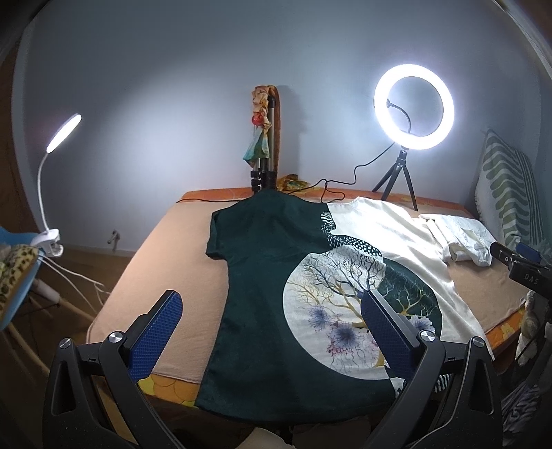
Q1. Which object lies further away from the lens, the flat-spread T-shirt seen at (276, 277) or the spot at pixel (324, 360)?
A1. the flat-spread T-shirt seen at (276, 277)

